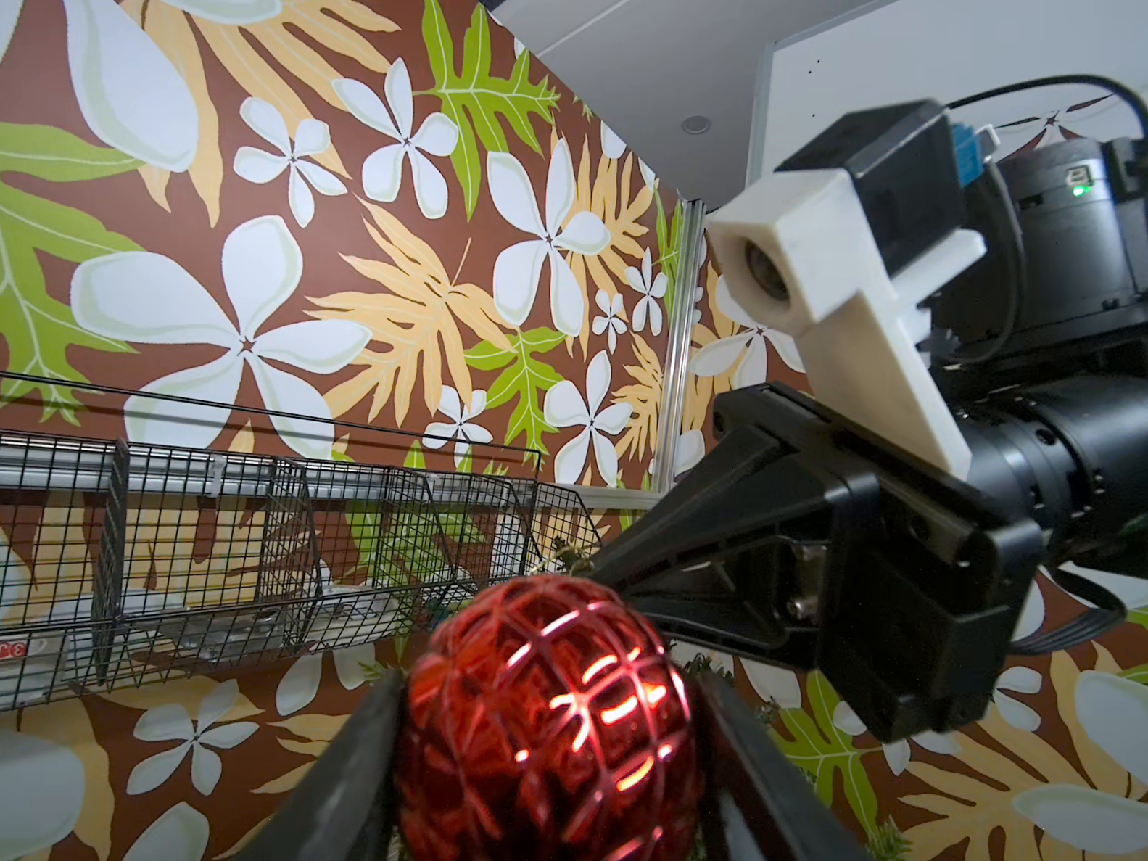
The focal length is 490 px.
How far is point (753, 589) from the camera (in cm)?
15.8
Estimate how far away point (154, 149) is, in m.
0.384
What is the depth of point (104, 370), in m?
0.374
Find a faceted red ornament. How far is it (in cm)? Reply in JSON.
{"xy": [547, 764], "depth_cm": 6.6}
